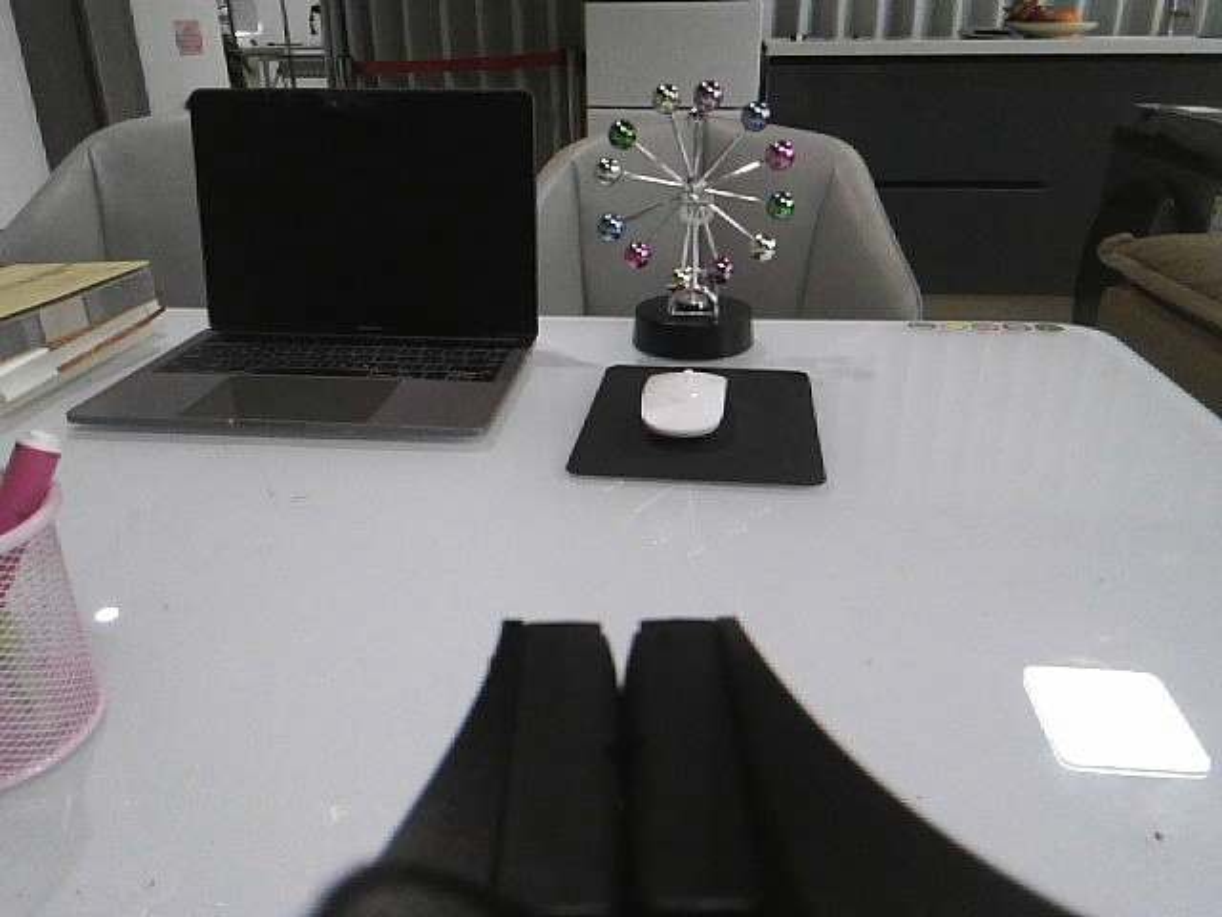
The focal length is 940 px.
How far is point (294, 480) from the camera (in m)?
0.59
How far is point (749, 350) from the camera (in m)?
0.81
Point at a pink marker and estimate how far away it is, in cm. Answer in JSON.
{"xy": [35, 453], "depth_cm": 35.3}
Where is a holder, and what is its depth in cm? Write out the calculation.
Location: (52, 705)
Edge pixels: (52, 486), (52, 765)
Size in the image = 765 - 486 = 279 px
Physical size ≈ 10.8 cm
Distance from the camera = focal length * physical size / size in the image = 940 * 10.8 / 279 = 36.4 cm
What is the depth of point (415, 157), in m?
0.79
